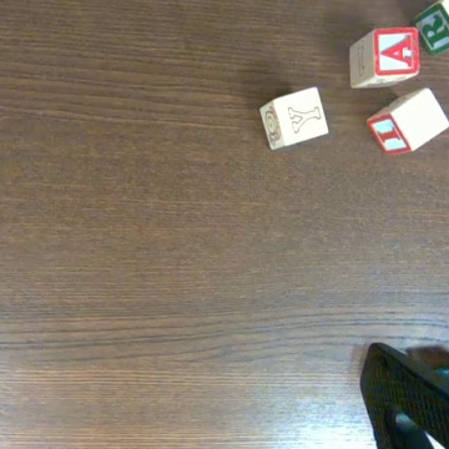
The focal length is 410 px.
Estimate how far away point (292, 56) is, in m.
0.285
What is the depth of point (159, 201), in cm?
28.6
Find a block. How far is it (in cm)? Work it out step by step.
Position in the image: (408, 124)
Edges: (394, 101), (422, 143)
Apparent span = sqrt((422 - 394)^2 + (143 - 101)^2) = 50 px
True span ≈ 3.4 cm
Depth = focal length * true span / apparent span = 410 * 3.4 / 50 = 27.9 cm
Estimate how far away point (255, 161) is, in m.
0.288
